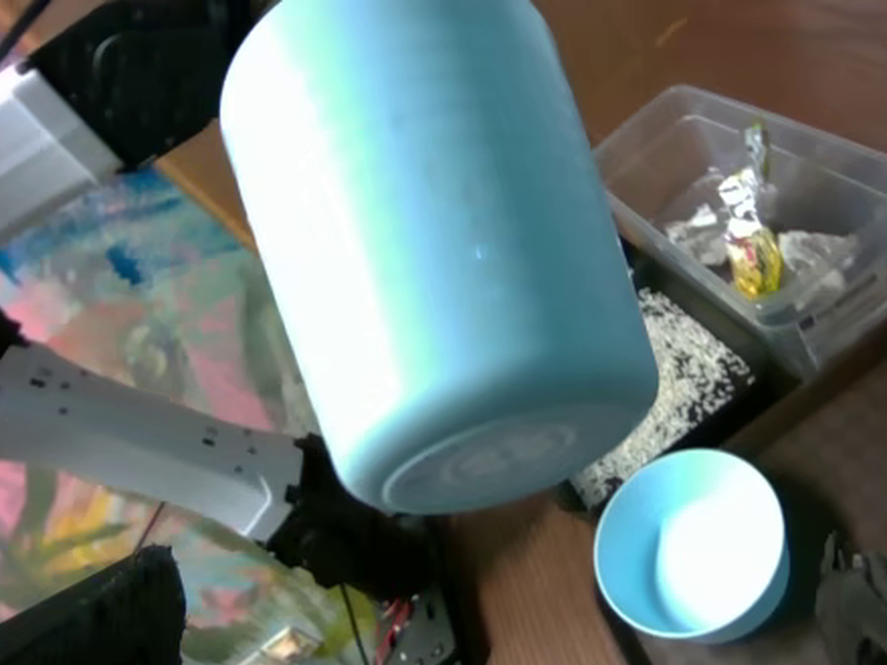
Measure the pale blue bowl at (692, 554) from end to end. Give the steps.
Real span ≈ 11.8 cm
Edge pixels: (595, 546), (784, 546)
Span in the image = 784 - 595 = 189 px
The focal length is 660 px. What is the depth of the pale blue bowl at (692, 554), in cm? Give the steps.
Distance from the camera = focal length * real span / span in the image = 660 * 11.8 / 189 = 41.2 cm
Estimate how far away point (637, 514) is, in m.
0.445
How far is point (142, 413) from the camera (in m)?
0.429
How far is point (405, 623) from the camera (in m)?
0.517
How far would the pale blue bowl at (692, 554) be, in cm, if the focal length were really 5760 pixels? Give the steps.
Distance from the camera = focal length * real span / span in the image = 5760 * 11.8 / 189 = 359.6 cm
